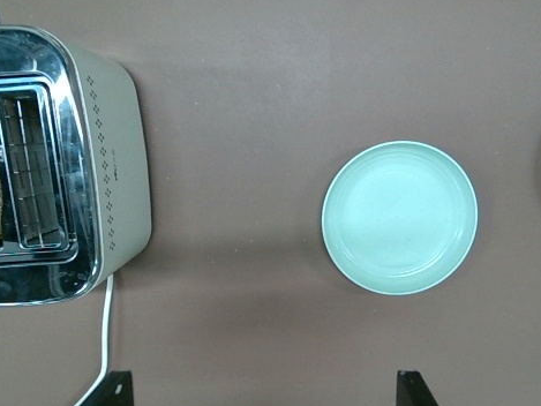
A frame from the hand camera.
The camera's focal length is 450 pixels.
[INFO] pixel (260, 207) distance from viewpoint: 58.5 cm.
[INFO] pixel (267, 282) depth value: 59.8 cm.
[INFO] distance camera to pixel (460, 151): 56.4 cm.
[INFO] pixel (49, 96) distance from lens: 39.4 cm.
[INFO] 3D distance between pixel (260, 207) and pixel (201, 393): 27.7 cm.
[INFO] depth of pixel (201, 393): 62.3 cm.
